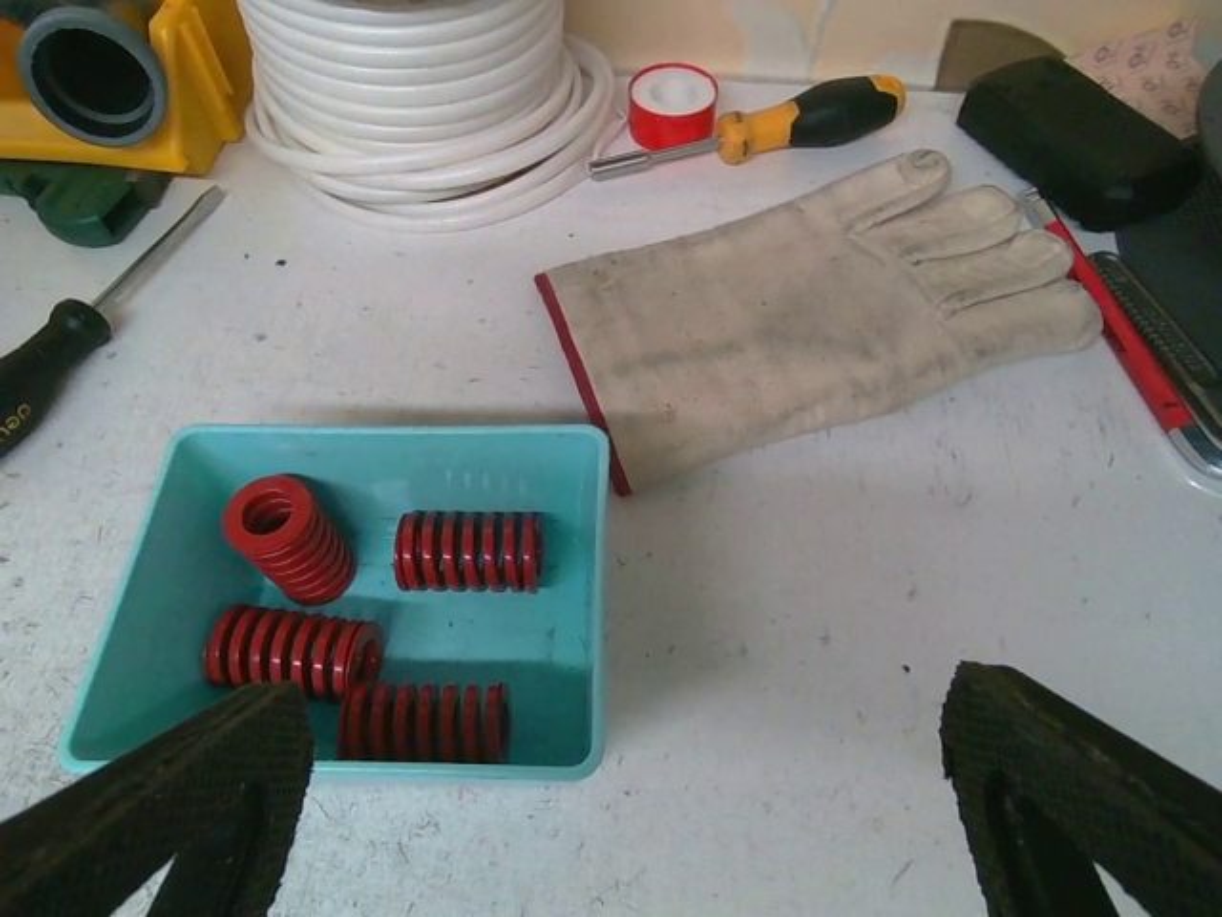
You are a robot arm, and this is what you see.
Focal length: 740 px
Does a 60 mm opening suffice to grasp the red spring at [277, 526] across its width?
yes
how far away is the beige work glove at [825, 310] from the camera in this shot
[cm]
33.3 cm from the camera.
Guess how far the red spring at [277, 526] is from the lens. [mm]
That's 261 mm.
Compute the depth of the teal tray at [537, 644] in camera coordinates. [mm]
Close to 275 mm.
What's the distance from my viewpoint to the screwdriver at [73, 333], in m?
It's 0.338 m away.
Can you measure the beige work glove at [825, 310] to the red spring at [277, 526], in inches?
About 9.6 in.
